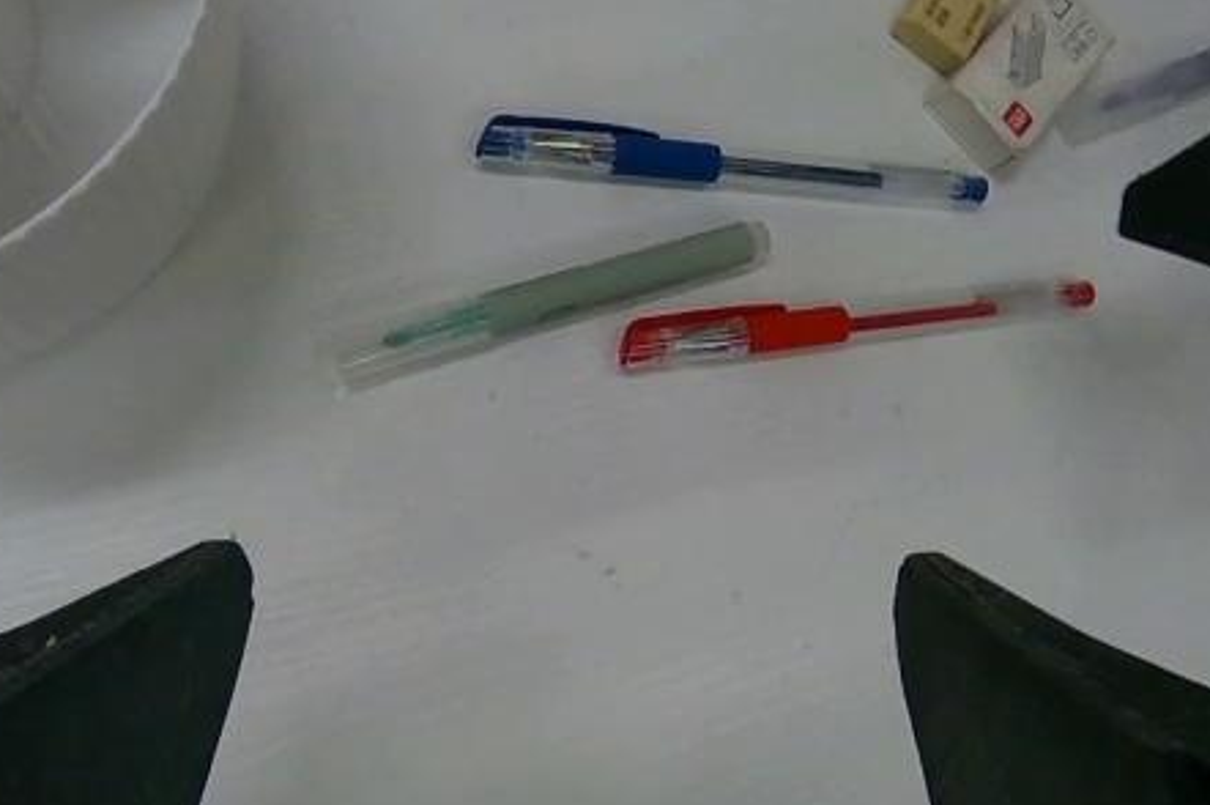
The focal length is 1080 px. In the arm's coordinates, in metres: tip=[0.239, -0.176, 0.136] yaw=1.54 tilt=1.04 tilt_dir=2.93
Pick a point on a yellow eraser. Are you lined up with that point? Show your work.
Yellow eraser: pixel (940, 26)
Spot straight below the gripper: (438, 575)
Offset right in the image ≈ 0.134 m
Offset up in the image ≈ 0.156 m
Image right, in the arm's axes = (cos(yaw), sin(yaw)) = (cos(1.54), sin(1.54)) = (0.031, 1.000)
Image up, in the arm's axes = (-sin(yaw), cos(yaw)) = (-1.000, 0.031)
Move = offset right · image right + offset up · image up = 0.134 · (0.031, 1.000) + 0.156 · (-1.000, 0.031) = (-0.152, 0.139) m
Target = tip + move = (0.239, -0.176) + (-0.152, 0.139) = (0.087, -0.037) m
Distance to move = √((-0.152)² + 0.139²) = 0.206 m
Lined up (within 0.02 m)? 0.206 ≥ 0.02, so no
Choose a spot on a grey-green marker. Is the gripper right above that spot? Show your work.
Grey-green marker: pixel (466, 327)
Spot straight below the gripper: (438, 575)
Offset right in the image ≈ 0.004 m
Offset up in the image ≈ 0.061 m
Image right, in the arm's axes = (cos(yaw), sin(yaw)) = (cos(1.54), sin(1.54)) = (0.031, 1.000)
Image up, in the arm's axes = (-sin(yaw), cos(yaw)) = (-1.000, 0.031)
Move = offset right · image right + offset up · image up = 0.004 · (0.031, 1.000) + 0.061 · (-1.000, 0.031) = (-0.061, 0.006) m
Target = tip + move = (0.239, -0.176) + (-0.061, 0.006) = (0.178, -0.170) m
Distance to move = √((-0.061)² + 0.006²) = 0.061 m
Lined up (within 0.02 m)? 0.061 ≥ 0.02, so no
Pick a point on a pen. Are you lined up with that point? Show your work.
Pen: pixel (516, 141)
Spot straight below the gripper: (438, 575)
Offset right in the image ≈ 0.015 m
Offset up in the image ≈ 0.110 m
Image right, in the arm's axes = (cos(yaw), sin(yaw)) = (cos(1.54), sin(1.54)) = (0.031, 1.000)
Image up, in the arm's axes = (-sin(yaw), cos(yaw)) = (-1.000, 0.031)
Move = offset right · image right + offset up · image up = 0.015 · (0.031, 1.000) + 0.110 · (-1.000, 0.031) = (-0.110, 0.018) m
Target = tip + move = (0.239, -0.176) + (-0.110, 0.018) = (0.129, -0.158) m
Distance to move = √((-0.110)² + 0.018²) = 0.111 m
Lined up (within 0.02 m)? 0.111 ≥ 0.02, so no
